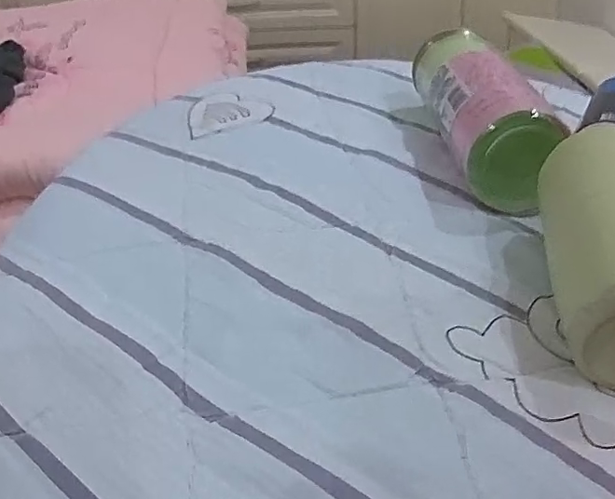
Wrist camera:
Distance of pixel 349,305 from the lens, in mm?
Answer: Approximately 247 mm.
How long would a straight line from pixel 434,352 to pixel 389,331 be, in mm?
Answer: Approximately 21 mm.
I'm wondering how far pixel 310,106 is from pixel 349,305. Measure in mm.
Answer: Approximately 201 mm.
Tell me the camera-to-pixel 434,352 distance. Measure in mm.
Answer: Approximately 228 mm.
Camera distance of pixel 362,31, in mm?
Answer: Approximately 1941 mm.
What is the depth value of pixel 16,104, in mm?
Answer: Approximately 827 mm.
